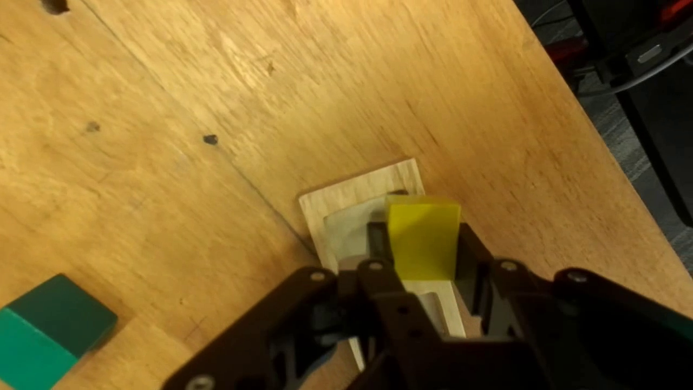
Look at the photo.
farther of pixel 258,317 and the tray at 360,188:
tray at 360,188
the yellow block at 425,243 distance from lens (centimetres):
16
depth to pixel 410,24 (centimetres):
17
